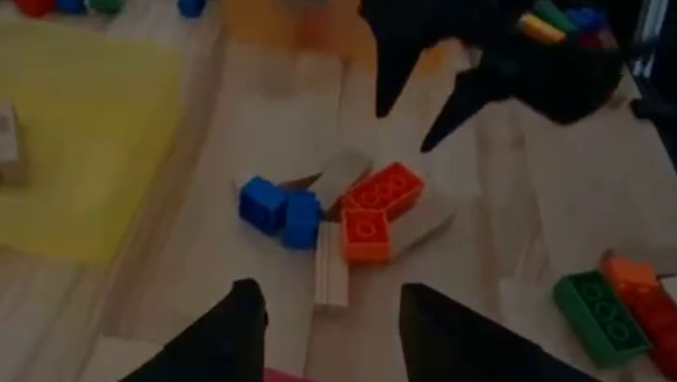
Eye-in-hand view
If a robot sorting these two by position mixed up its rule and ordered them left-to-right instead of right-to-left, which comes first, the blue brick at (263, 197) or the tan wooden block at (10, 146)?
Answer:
The tan wooden block
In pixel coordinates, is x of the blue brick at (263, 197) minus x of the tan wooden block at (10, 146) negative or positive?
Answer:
Positive
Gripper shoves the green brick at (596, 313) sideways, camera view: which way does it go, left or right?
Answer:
Right
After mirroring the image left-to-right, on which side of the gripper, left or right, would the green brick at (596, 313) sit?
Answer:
Left
